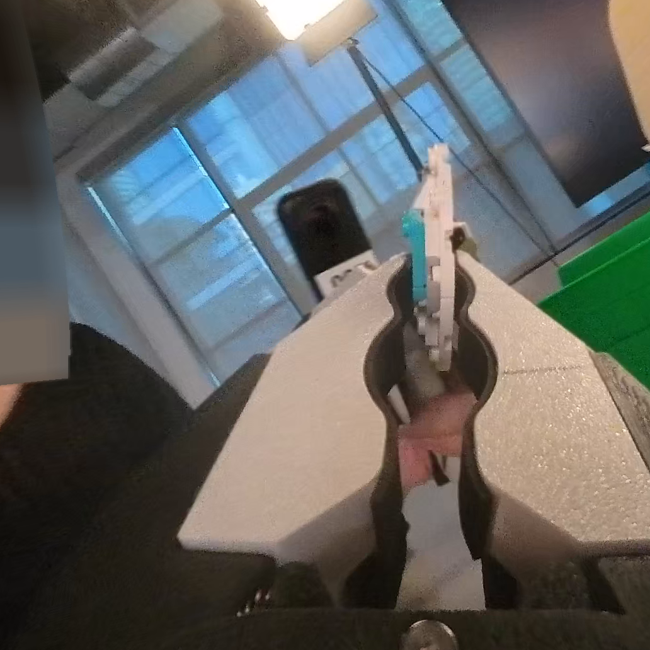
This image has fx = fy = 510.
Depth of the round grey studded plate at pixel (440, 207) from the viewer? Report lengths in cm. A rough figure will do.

The camera is 12 cm from the round grey studded plate at pixel (440, 207).

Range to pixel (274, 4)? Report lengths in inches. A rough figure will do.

It's about 41 in away.

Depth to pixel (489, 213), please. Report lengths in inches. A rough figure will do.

Estimated at 112 in.

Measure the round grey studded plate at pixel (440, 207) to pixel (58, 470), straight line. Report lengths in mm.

Looks like 275 mm.

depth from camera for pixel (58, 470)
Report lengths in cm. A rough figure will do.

I'd estimate 31 cm.

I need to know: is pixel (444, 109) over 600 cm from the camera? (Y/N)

N

